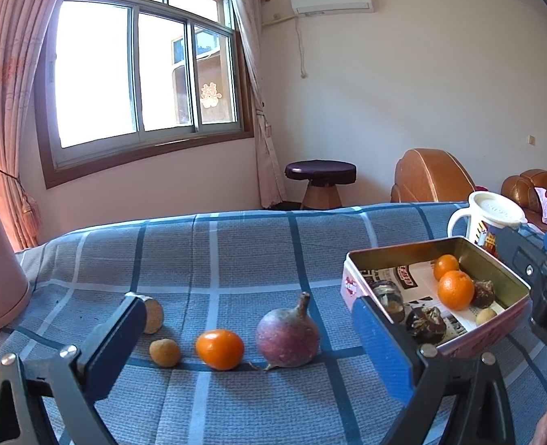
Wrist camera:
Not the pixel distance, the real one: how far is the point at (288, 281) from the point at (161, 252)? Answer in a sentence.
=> The point at (288, 281) and the point at (161, 252) are 16.6 centimeters apart.
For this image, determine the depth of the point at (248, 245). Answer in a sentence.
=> The camera's distance to the point at (248, 245) comes out to 31.0 centimeters.
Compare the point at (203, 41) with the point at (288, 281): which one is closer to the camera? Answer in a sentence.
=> Of the point at (288, 281) and the point at (203, 41), the one nearer the lens is the point at (288, 281).
